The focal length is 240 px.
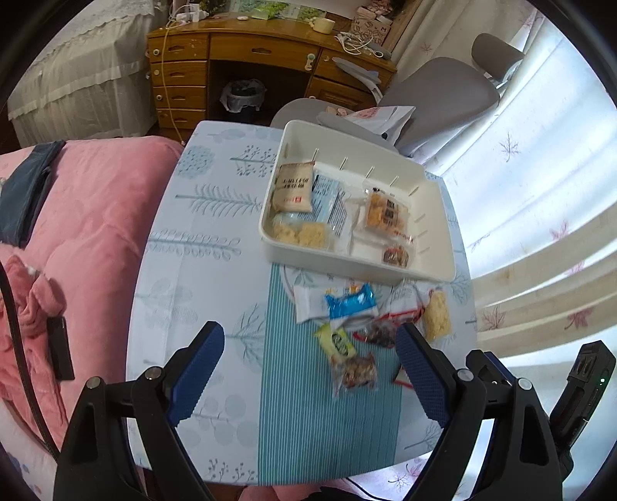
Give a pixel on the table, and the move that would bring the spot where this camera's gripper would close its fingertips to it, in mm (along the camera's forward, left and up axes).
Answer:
[216, 301], offset (186, 128, -22)

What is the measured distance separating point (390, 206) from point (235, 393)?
1.298ft

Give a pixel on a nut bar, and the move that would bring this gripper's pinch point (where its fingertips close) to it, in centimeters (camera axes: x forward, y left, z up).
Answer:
(359,374), offset (17.1, -7.4, -12.4)

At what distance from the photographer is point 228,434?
251 mm

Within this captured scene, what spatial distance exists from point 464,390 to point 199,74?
133.0 cm

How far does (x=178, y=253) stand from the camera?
32.5 centimetres

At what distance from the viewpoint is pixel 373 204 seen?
40.6cm

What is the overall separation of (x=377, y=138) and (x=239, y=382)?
60.3 cm

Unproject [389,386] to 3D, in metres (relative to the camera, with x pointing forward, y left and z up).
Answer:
(0.335, -0.136, -0.206)

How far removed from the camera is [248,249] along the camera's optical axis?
0.356m

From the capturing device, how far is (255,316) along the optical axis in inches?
12.75

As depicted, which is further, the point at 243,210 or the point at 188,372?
the point at 243,210

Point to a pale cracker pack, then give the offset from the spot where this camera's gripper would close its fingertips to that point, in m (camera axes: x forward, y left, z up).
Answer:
(436, 316), offset (0.239, -0.230, -0.063)

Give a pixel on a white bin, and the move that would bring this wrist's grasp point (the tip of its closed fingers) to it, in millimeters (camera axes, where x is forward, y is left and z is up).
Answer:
(445, 270), offset (229, -240, 19)

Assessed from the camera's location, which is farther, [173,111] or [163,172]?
[173,111]

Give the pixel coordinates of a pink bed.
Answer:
(89, 216)

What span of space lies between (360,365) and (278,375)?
0.382ft

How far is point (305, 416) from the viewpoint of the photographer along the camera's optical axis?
0.947ft

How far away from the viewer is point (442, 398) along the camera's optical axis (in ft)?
0.208

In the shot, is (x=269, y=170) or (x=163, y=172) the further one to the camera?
(x=163, y=172)

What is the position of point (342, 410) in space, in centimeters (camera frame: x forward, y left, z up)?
(30.4, -5.4, -22.5)

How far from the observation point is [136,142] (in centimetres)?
49.9

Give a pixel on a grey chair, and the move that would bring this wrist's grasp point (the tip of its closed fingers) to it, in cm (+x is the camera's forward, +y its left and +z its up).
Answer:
[440,93], offset (39.4, -42.6, 57.3)
